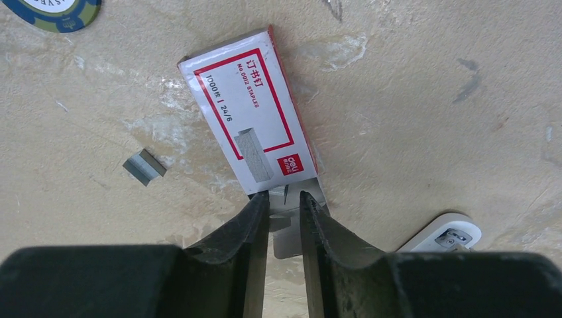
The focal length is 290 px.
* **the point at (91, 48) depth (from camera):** 118 mm
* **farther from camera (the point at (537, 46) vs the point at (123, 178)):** The point at (123, 178)
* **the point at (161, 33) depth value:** 115 mm
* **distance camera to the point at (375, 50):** 119 mm
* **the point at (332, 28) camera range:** 114 mm
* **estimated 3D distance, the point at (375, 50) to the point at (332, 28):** 20 mm
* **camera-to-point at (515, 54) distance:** 120 mm
